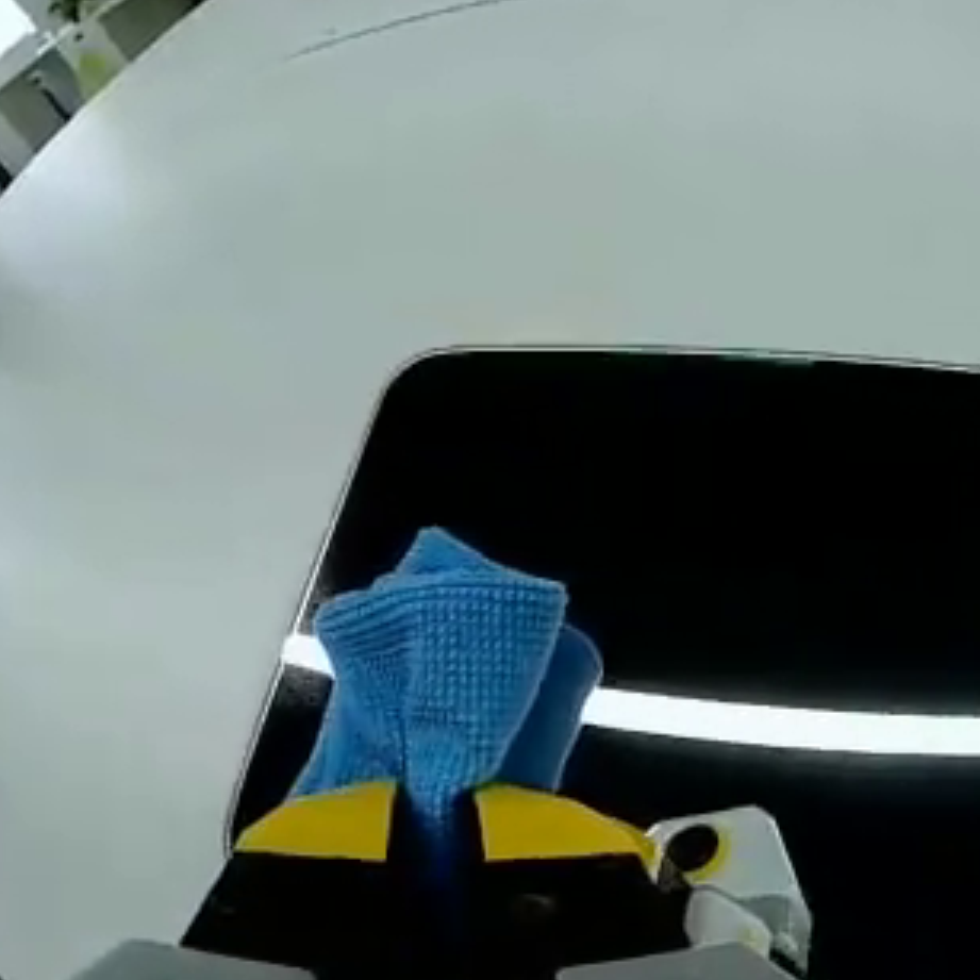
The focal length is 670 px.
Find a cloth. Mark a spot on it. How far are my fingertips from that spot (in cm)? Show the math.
Where the fingertips would meet: at (454, 756), depth ≈ 12.8 cm
Cloth: at (464, 675), depth ≈ 10.5 cm
Ahead = object depth − fingertip depth = 10.5 − 12.8 = -2.3 cm
Right of the fingertips ≈ -0.1 cm
Down from the fingertips ≈ -2.4 cm
Total distance = √(ahead² + right² + down²) = √((-2.3)² + (-0.1)² + (-2.4)²) = 3.3 cm
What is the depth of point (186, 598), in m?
0.199
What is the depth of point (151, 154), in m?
0.459
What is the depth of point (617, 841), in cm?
8.1
